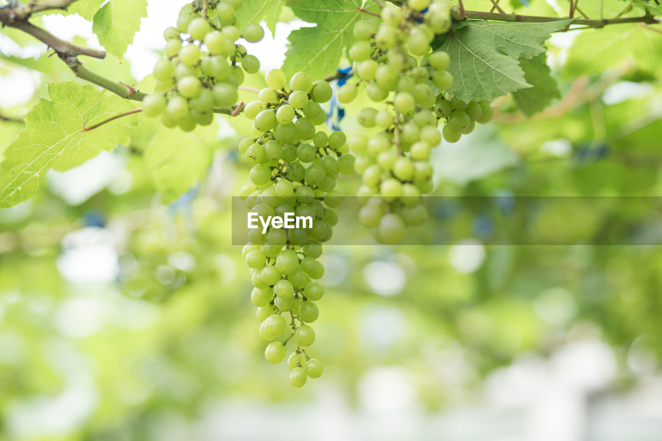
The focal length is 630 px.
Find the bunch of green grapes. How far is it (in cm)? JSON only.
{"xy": [300, 193], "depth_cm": 43.0}
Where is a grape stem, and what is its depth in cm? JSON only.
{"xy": [110, 120], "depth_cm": 48.7}
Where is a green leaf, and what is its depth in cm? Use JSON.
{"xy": [494, 56], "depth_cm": 44.7}
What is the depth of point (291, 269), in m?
0.417
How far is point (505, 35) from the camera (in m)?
0.456
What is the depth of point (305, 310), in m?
0.429
